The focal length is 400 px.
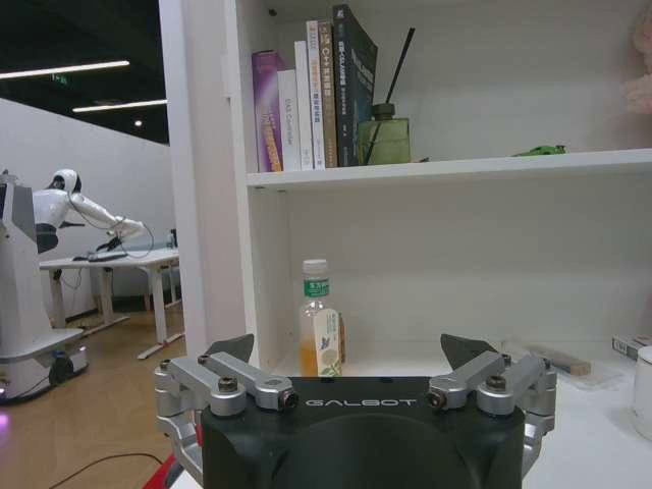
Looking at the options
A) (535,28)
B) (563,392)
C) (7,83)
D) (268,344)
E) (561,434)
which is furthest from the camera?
(7,83)

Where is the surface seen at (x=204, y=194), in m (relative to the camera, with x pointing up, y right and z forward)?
(0.126, -0.277, 0.897)

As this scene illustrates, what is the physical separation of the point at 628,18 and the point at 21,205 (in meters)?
2.866

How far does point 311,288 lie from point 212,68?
1.821 feet

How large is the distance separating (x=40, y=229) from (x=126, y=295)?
6.264 ft

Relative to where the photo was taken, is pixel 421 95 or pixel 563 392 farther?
pixel 421 95

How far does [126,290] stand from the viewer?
429.7 cm

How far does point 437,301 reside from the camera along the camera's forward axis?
0.835 meters

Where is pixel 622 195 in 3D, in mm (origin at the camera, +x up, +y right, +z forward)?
(106, 563, 759)

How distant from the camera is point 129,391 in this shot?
8.036ft

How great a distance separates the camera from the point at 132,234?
9.932 ft

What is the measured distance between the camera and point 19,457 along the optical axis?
180.9 cm

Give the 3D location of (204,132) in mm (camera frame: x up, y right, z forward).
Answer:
(260, -273, 883)

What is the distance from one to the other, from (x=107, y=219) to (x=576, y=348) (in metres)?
2.883

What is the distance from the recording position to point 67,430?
202.1 centimetres

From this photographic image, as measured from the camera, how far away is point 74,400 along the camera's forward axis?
7.725ft

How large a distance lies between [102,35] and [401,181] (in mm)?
5885

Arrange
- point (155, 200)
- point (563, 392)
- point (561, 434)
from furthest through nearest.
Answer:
point (155, 200) > point (563, 392) > point (561, 434)

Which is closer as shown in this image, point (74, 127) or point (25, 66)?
point (74, 127)

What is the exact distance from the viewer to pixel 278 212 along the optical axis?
0.795 metres

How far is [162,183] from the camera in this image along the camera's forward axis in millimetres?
5555

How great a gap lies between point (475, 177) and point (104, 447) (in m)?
2.045

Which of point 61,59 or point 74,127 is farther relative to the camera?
point 61,59
